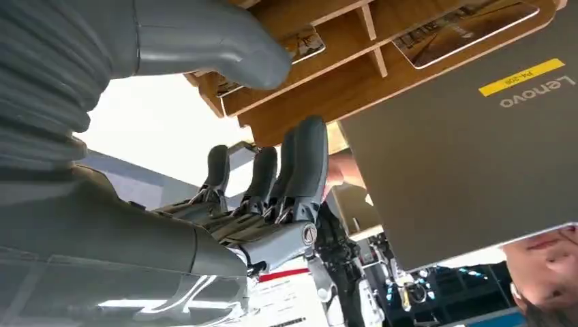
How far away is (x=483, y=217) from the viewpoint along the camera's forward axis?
9.46 inches

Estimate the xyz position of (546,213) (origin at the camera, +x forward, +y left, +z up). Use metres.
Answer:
(0.225, -0.199, -0.037)

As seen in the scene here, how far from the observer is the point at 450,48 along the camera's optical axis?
13.8cm

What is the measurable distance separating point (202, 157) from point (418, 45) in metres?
0.418

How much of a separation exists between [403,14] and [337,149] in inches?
18.18

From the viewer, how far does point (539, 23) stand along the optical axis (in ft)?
0.515

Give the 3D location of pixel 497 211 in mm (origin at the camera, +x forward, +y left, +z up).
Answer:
(239, -171, -37)

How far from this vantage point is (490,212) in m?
0.240

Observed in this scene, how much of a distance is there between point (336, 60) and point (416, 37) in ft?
0.143

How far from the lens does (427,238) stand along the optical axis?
0.819 ft

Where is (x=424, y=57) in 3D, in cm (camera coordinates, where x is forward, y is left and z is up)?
(14.3, -6.6, 5.3)

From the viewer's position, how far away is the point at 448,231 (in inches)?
9.66

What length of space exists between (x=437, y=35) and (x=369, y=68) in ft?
0.175

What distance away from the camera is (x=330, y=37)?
17.6 centimetres

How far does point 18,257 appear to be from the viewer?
71 millimetres

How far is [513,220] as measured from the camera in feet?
0.760
